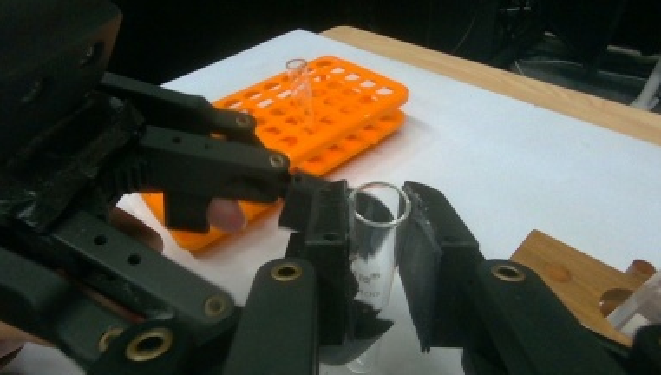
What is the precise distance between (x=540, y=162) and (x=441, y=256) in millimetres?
310

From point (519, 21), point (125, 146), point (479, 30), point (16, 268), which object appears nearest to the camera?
point (16, 268)

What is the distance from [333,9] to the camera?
5.174 ft

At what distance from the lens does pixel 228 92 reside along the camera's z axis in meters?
0.48

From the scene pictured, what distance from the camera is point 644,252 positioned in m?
0.25

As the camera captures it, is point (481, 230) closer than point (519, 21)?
Yes

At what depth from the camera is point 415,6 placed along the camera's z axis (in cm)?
145.8

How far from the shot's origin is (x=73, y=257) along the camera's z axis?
91mm

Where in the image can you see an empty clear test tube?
(372, 247)

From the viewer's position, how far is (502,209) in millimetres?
293

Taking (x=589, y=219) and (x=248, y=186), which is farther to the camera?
(x=589, y=219)

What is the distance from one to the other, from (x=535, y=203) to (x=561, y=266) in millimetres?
158

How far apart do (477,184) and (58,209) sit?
0.29m

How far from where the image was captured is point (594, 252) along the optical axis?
0.837 ft

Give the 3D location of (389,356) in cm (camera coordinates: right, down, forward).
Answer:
(3.4, 9.8, 21.6)

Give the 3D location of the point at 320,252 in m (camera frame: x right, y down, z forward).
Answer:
(-0.002, 0.012, 0.072)

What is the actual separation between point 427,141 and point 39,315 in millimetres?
333

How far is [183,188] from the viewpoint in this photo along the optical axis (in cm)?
12.8
